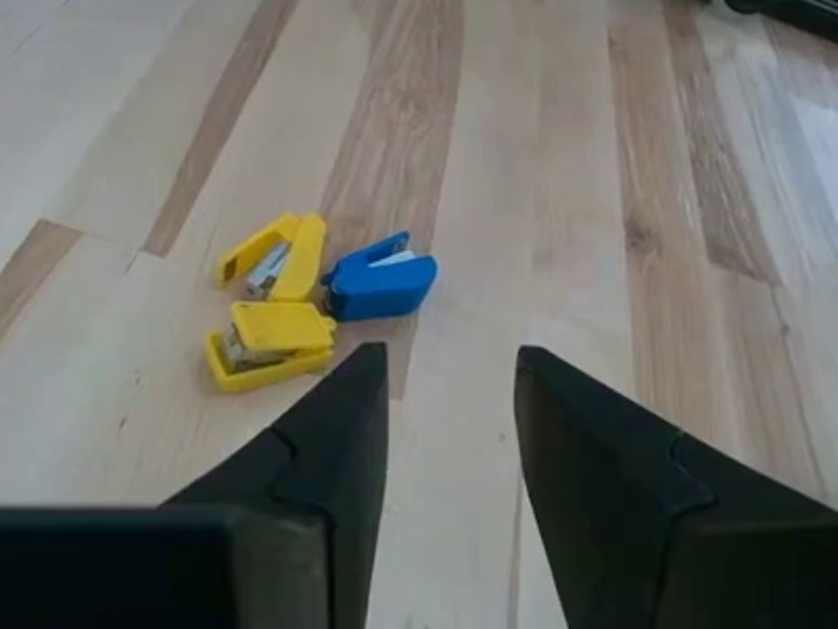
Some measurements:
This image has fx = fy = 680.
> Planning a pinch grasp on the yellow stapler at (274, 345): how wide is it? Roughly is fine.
The yellow stapler at (274, 345) has a width of 24 mm.
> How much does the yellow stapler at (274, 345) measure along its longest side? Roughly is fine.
From one end to the other, the yellow stapler at (274, 345) is roughly 41 mm.
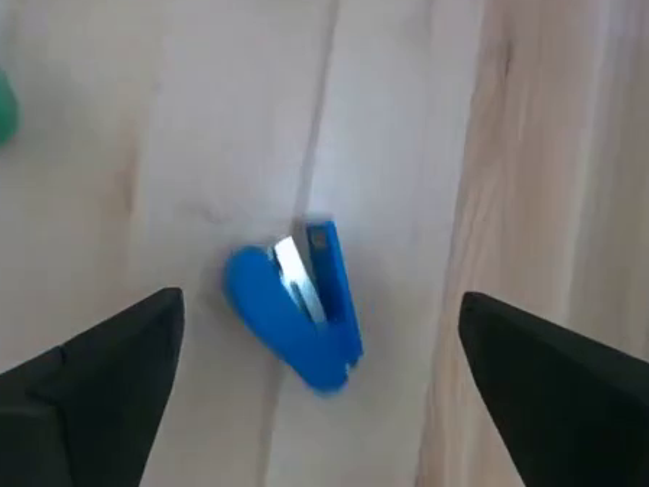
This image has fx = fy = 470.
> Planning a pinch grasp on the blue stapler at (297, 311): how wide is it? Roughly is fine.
The blue stapler at (297, 311) has a width of 27 mm.
